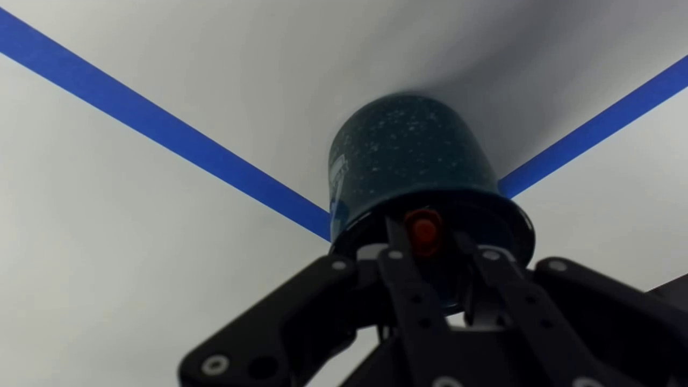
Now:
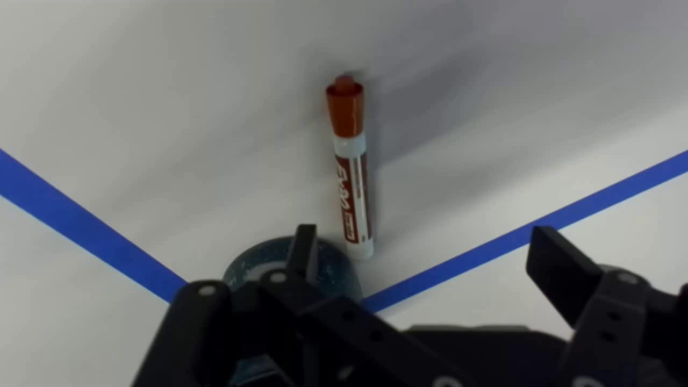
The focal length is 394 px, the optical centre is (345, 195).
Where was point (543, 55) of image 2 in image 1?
out of view
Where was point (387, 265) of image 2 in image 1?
[504, 153]
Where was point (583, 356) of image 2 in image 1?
on the gripper
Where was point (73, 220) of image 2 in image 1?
[200, 149]
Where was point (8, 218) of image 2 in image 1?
[153, 155]
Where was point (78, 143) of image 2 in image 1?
[186, 69]
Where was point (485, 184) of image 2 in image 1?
[613, 24]
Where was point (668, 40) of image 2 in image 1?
out of view
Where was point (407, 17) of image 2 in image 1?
out of view
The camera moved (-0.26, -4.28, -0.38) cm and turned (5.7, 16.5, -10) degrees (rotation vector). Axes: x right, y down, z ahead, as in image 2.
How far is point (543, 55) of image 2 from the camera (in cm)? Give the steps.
Same point in image 1: out of view, so can't triangulate
Estimated depth ≈ 21.2 cm
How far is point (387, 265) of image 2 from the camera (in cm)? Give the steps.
Same point in image 1: (504, 153)
Lens distortion: small
Corrected for the turn = (504, 153) rotated by (-5.7, -16.5, 10) degrees = (384, 211)
Disparity in y = 211 - 265 = -54 px
Pixels from centre = 211 - 195 = 16 px
Depth = (focal length · move down - pixels from centre · move ahead) / disparity = (394 · (-4.28) - 16 · (-0.38)) / (-54) = (-1686.32 - (-6.08)) / (-54) = -1680.24 / (-54) = 31.1 cm
